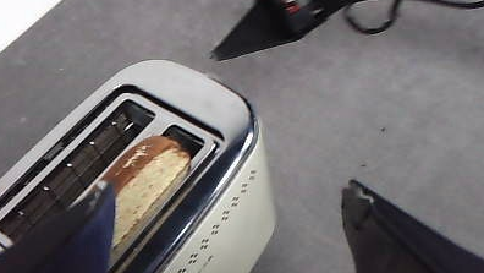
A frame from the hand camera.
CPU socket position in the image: not in view
toaster (x, y): (198,247)
